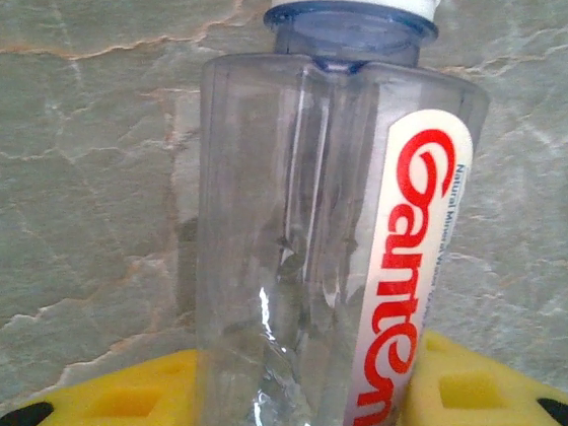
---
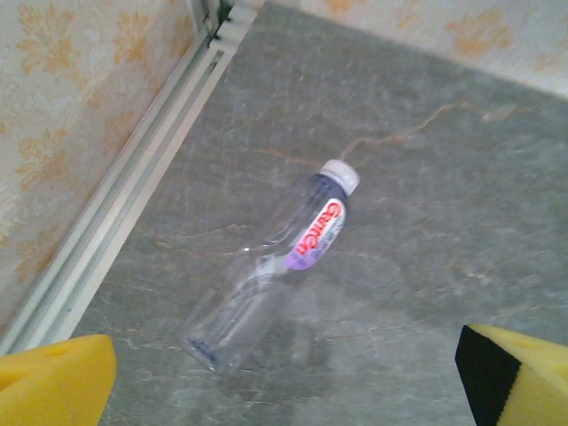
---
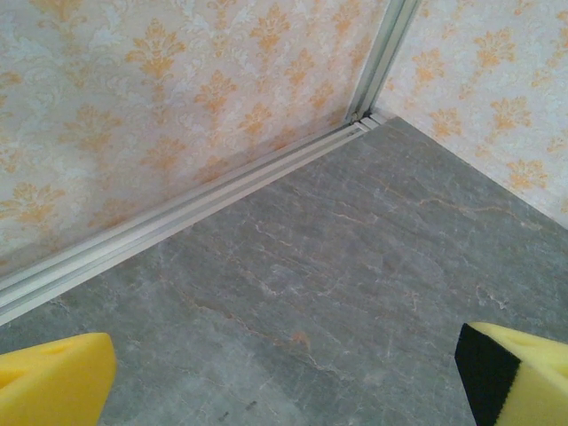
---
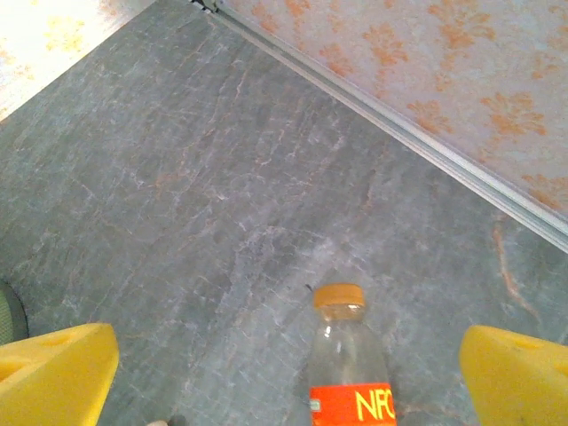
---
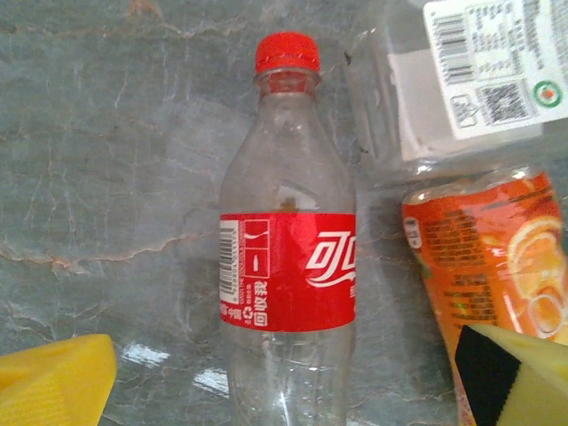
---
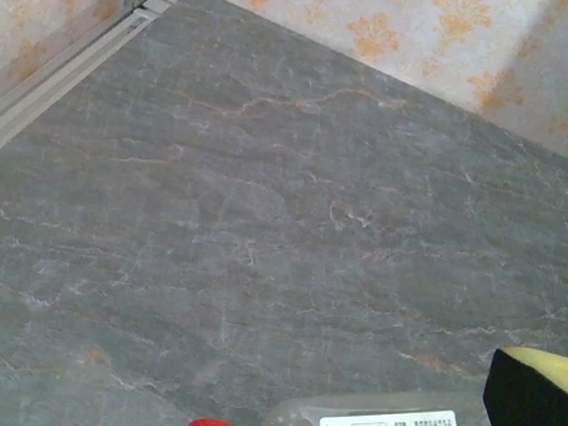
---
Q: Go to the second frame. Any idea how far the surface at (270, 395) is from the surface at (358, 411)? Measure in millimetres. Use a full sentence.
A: The straight-line distance between the surface at (270, 395) and the surface at (358, 411) is 67 millimeters.
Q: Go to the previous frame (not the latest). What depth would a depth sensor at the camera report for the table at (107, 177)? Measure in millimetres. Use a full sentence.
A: The table at (107, 177) is at a depth of 191 millimeters.
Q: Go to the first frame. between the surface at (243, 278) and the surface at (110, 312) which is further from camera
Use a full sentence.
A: Of the surface at (243, 278) and the surface at (110, 312), the more remote from the camera is the surface at (110, 312).
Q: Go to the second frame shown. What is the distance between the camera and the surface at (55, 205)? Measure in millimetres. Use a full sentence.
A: From where the picture was taken, the surface at (55, 205) is about 322 millimeters away.
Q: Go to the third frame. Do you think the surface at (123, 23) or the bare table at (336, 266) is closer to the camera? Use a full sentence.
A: Looking at the surface at (123, 23) and the bare table at (336, 266), what sits nearer the lens is the surface at (123, 23).
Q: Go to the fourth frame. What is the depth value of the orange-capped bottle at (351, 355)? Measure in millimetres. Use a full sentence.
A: The orange-capped bottle at (351, 355) appears at a camera distance of 246 millimeters.
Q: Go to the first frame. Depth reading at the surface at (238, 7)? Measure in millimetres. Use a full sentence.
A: The surface at (238, 7) has a depth from the camera of 109 millimeters.
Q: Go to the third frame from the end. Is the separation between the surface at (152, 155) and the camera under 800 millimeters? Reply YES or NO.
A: YES
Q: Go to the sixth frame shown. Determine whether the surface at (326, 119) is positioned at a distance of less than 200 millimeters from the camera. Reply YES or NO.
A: NO
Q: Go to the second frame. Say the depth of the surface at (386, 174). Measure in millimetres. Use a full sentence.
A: The distance between the lens and the surface at (386, 174) is 325 millimeters.
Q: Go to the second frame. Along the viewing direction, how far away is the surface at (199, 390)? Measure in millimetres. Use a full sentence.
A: The distance between the lens and the surface at (199, 390) is 264 millimeters.
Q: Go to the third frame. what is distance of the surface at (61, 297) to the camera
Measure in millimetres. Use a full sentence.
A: The camera sees the surface at (61, 297) at a depth of 314 millimeters.
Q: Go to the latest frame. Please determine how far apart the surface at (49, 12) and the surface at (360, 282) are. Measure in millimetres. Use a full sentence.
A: The distance from the surface at (49, 12) to the surface at (360, 282) is 410 millimeters.
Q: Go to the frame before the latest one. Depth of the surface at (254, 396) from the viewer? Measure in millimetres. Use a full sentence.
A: Relative to the camera, the surface at (254, 396) sits at a depth of 142 millimeters.
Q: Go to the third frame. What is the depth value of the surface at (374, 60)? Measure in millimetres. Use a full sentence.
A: The surface at (374, 60) lies at roughly 580 millimeters from the camera.
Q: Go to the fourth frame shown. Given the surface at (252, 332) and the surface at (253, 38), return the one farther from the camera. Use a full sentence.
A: Of the two, the surface at (252, 332) and the surface at (253, 38), the farther is the surface at (253, 38).
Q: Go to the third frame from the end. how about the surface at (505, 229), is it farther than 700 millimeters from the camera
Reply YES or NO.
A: NO
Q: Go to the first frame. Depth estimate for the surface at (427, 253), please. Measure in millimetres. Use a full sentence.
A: From the lens, the surface at (427, 253) is about 61 millimeters away.
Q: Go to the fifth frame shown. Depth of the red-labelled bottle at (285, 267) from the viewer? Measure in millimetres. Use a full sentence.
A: The red-labelled bottle at (285, 267) sits 132 millimeters from the camera.
